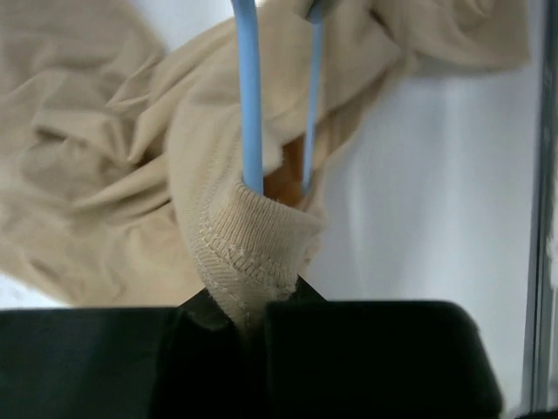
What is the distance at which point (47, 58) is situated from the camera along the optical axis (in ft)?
0.944

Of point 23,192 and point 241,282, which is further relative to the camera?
point 23,192

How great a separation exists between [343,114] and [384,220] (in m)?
0.093

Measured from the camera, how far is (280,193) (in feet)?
0.835

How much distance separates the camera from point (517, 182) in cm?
26.2

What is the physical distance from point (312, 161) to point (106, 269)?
0.711 ft

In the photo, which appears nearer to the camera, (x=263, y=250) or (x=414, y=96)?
(x=263, y=250)

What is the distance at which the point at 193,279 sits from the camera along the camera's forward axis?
301 mm

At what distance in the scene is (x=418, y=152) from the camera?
269 mm

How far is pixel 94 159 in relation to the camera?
0.258 m

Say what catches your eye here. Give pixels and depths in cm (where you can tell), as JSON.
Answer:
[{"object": "thin light-blue hanger", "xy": [251, 105]}, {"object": "t-shirt", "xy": [105, 175], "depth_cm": 26.7}]

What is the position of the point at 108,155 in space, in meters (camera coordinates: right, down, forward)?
(-0.131, -0.041, 0.256)

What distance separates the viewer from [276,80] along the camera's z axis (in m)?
0.220

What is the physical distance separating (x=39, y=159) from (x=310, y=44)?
0.213m

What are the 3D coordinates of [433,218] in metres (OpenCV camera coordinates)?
(0.123, 0.007, 0.276)

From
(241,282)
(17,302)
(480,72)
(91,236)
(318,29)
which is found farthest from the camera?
(17,302)

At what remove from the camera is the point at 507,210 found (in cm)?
26.6

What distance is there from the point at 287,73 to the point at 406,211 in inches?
5.71
